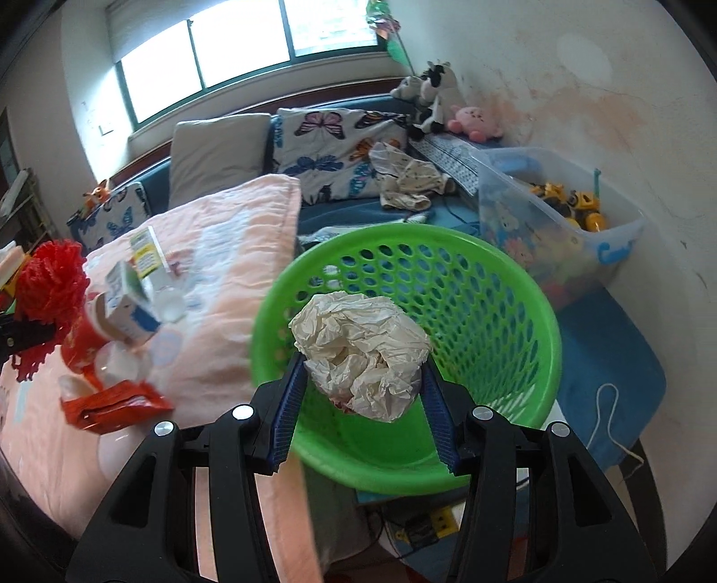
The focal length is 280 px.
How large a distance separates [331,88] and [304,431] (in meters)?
1.636

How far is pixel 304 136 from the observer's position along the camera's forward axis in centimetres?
103.3

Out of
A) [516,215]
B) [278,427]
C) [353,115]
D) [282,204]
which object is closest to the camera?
[278,427]

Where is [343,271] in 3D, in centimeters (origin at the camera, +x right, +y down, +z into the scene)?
(-1.9, -2.0, 31.5)

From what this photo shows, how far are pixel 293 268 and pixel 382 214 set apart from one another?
709mm

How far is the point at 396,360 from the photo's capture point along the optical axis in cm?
10.1

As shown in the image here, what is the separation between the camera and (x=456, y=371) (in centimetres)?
38.6

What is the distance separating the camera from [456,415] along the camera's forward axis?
0.256 feet

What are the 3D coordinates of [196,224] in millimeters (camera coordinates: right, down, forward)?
(-307, -122, 443)

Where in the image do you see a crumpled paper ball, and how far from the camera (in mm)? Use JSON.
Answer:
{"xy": [363, 348], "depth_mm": 106}

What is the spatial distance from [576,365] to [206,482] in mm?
635

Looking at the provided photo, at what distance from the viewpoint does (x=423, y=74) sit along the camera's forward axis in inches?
42.44

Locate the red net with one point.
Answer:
(52, 287)

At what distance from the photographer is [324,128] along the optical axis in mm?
1027

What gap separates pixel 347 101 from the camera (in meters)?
1.129

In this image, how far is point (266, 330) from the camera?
226 millimetres

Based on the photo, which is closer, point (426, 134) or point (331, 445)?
point (331, 445)

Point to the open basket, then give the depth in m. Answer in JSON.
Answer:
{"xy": [507, 314], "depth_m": 0.270}

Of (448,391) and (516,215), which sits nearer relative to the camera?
(448,391)

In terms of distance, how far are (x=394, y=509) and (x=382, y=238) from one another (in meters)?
0.415

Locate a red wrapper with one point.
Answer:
(112, 406)
